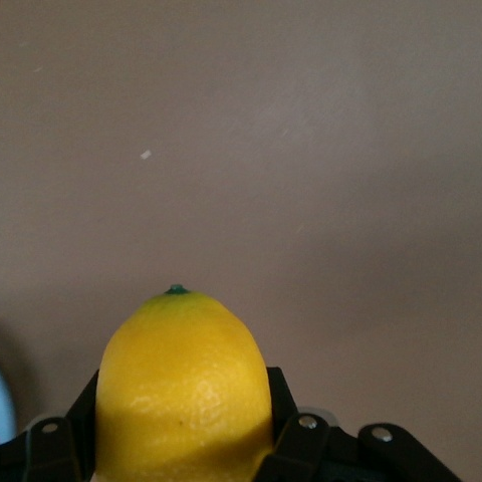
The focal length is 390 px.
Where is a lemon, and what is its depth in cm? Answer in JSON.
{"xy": [184, 409], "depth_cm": 10.4}
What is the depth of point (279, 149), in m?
0.329
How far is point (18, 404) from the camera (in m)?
0.320
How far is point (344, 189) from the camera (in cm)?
33.6
